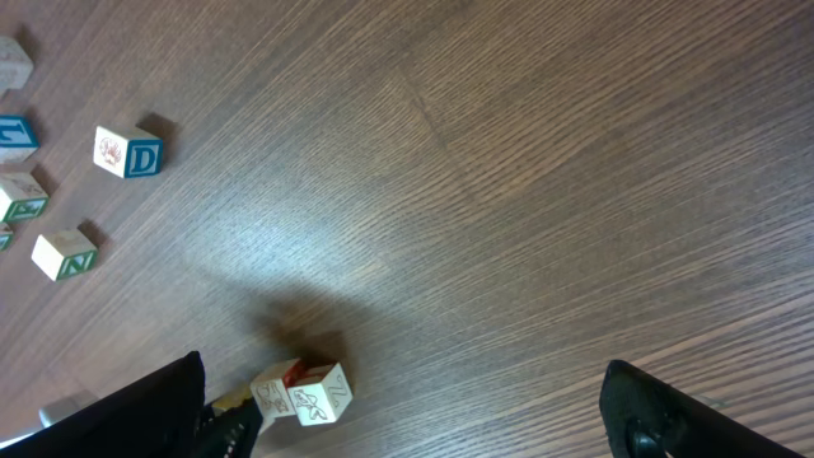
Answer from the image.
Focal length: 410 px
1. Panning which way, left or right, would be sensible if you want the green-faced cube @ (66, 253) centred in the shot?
Left
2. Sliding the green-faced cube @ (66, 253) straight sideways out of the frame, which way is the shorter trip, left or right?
Left
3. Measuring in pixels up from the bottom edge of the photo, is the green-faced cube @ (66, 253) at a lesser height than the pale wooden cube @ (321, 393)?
No
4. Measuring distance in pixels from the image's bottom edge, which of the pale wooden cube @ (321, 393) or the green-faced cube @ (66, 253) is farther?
The green-faced cube
